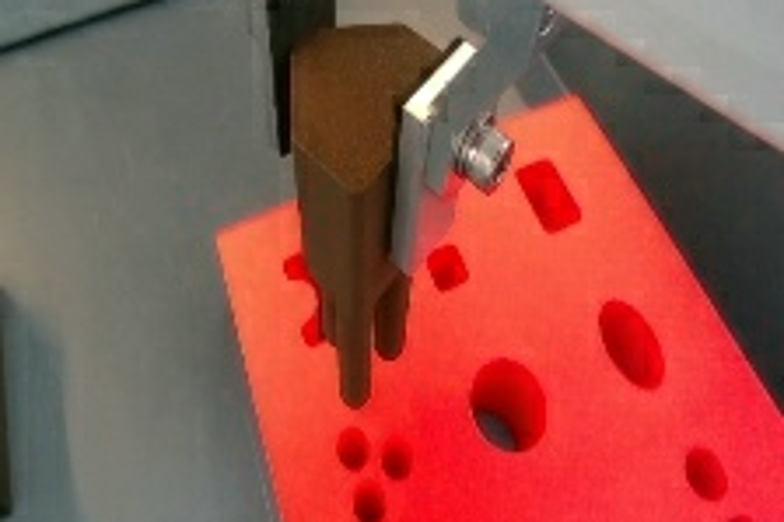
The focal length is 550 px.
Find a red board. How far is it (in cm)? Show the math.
Position in the image: (642, 474)
Edges: (279, 497), (752, 381)
Apparent span = sqrt((752 - 279)^2 + (497 - 381)^2) = 487 px
True span ≈ 22.6 cm
Depth = focal length * true span / apparent span = 550 * 22.6 / 487 = 25.5 cm
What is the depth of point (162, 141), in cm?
39.3
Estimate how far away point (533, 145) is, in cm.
31.9
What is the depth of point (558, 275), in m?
0.28
